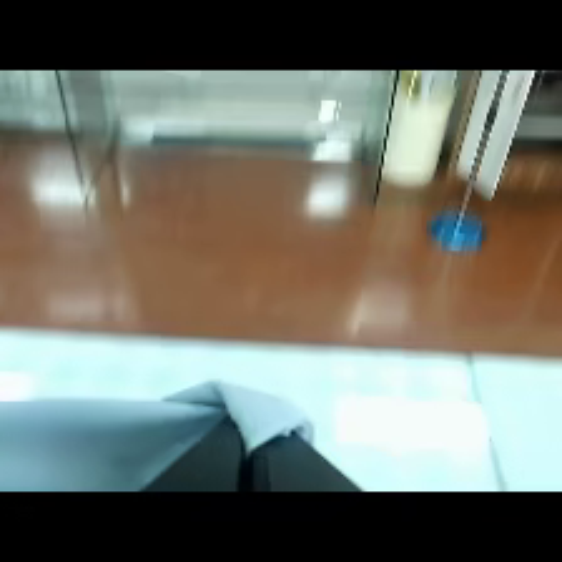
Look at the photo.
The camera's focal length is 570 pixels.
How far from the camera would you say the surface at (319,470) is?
0.143 metres or so.

